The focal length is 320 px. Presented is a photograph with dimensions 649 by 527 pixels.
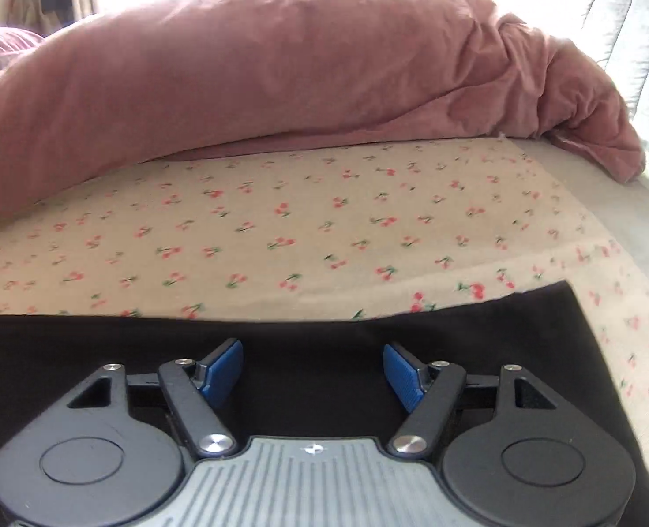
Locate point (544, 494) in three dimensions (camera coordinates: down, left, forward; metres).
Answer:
(0.039, -0.038, 0.037)

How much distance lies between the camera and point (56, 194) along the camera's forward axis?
0.815 ft

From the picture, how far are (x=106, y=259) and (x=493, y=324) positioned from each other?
0.24 metres

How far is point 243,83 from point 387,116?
0.15m

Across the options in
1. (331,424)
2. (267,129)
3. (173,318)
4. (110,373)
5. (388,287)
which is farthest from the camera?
(267,129)

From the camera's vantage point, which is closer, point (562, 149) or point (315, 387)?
point (315, 387)

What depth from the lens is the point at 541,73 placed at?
0.31m

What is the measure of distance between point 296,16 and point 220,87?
0.318 feet

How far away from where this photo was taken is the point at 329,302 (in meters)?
0.16

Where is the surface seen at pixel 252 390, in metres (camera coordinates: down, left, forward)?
(0.048, 0.027, 0.118)

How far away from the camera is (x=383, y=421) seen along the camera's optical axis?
0.11 metres

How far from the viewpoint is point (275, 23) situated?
233 mm

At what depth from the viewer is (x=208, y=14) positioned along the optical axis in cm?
21.4

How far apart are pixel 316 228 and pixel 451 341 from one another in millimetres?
110

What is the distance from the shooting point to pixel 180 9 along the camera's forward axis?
20.5cm

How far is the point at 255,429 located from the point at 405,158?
25.1 cm

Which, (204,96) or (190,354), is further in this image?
(204,96)

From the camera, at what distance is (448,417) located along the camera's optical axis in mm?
66

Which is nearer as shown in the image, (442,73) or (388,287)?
(388,287)

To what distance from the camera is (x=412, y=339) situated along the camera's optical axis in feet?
0.44

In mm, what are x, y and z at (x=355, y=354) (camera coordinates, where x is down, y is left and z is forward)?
(36, -12, 128)

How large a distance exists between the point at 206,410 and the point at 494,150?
0.35 metres

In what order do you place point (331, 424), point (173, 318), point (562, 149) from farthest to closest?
point (562, 149)
point (173, 318)
point (331, 424)
